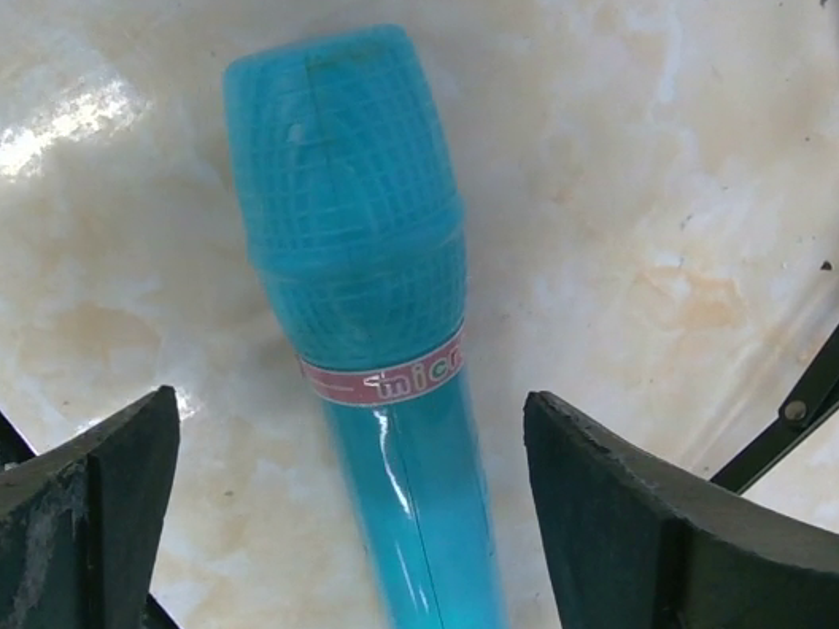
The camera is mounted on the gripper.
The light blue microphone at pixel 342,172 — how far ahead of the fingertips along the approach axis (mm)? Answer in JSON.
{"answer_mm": 17}
